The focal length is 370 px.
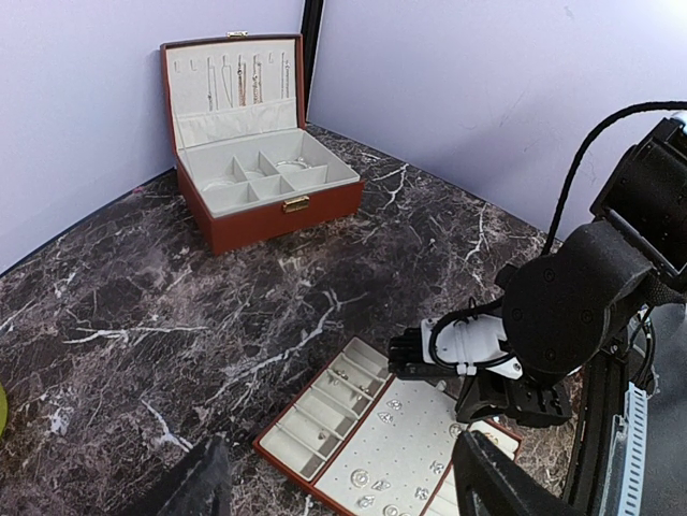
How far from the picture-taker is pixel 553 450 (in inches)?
12.49

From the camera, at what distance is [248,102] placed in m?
0.553

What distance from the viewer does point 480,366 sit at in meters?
0.230

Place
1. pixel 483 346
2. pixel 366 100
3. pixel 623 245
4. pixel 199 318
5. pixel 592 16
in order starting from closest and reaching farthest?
pixel 623 245
pixel 483 346
pixel 199 318
pixel 592 16
pixel 366 100

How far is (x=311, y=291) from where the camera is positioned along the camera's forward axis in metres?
0.437

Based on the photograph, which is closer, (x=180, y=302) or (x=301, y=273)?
(x=180, y=302)

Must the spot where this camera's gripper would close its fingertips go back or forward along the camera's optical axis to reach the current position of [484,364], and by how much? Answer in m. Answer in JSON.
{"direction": "forward", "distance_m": 0.137}

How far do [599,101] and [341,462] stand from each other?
68.4 centimetres

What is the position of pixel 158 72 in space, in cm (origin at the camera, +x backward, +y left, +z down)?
(-47.4, 27.2, -28.8)

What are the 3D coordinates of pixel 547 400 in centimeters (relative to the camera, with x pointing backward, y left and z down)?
(-22.6, -15.6, 10.3)

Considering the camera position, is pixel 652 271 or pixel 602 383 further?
pixel 602 383

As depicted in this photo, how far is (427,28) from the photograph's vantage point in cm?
60.3

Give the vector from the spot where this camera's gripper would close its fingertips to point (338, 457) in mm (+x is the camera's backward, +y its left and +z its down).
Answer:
(-186, -1, 111)

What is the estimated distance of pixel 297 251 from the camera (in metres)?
0.484

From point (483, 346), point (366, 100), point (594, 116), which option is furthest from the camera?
point (366, 100)

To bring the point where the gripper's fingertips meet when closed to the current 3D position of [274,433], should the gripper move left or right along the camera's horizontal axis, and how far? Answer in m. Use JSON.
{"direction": "left", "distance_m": 0.054}

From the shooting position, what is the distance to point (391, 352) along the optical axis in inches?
9.73

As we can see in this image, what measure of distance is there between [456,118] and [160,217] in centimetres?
57.5

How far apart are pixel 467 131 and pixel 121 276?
0.657 meters

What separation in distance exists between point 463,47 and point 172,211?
0.588m

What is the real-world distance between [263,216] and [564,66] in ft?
1.882

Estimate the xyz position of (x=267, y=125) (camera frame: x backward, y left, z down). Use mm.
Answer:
(-588, 113, -226)

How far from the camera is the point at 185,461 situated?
2.89 inches

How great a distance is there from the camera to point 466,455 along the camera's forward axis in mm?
85

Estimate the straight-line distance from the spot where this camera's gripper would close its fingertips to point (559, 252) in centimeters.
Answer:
12.8

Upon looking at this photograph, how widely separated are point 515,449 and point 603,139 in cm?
56.3

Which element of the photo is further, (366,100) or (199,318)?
(366,100)
